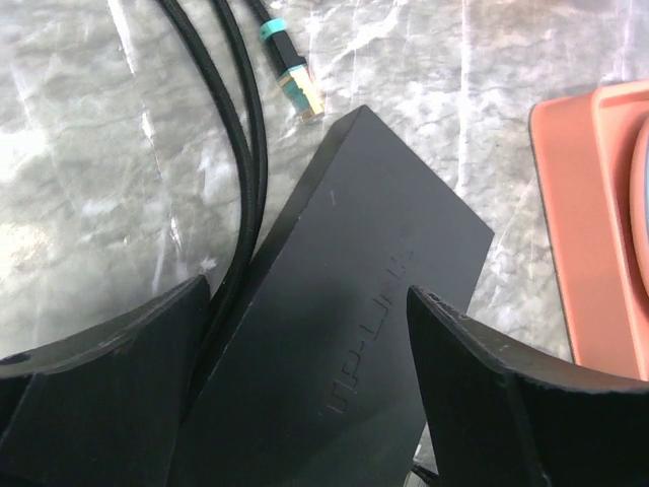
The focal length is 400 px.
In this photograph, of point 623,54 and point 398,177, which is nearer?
point 398,177

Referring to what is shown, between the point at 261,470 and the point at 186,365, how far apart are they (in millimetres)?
45

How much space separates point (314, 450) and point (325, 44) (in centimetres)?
18.0

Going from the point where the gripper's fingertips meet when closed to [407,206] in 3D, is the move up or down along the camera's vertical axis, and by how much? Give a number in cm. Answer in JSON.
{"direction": "up", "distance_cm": 3.5}

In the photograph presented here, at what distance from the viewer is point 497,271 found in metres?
0.246

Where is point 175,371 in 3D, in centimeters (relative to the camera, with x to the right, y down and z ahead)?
(-4.5, 3.8, 12.0)

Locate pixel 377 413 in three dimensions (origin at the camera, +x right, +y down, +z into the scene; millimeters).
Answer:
(22, 69, 162)

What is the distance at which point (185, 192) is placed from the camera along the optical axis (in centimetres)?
15.4

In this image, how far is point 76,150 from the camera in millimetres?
136

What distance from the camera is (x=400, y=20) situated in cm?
21.9

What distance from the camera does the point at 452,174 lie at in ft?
0.760

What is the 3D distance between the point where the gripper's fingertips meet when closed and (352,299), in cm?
2.1

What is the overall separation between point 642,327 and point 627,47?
10.14 inches

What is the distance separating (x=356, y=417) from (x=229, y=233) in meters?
0.089

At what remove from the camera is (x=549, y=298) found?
0.272 m

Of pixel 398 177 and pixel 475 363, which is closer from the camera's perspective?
pixel 475 363

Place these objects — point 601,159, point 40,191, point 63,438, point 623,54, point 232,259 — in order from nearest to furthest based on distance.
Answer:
point 63,438 → point 40,191 → point 232,259 → point 601,159 → point 623,54

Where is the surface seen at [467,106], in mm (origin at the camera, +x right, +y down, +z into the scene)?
(89, -86, 243)

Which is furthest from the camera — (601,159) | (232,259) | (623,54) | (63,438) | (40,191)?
(623,54)

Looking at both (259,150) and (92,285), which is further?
(259,150)

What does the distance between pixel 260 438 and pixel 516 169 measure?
0.230 m

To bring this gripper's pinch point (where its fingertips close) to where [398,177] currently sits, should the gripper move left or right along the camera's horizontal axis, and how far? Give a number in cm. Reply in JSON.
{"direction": "right", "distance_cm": 3.9}

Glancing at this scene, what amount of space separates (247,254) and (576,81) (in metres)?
0.310

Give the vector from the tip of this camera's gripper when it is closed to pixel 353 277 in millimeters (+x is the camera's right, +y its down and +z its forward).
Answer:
(18, -5, 11)

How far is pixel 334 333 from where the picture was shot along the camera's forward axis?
154 millimetres

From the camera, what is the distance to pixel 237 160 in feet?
0.537

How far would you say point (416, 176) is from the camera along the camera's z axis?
0.599 ft
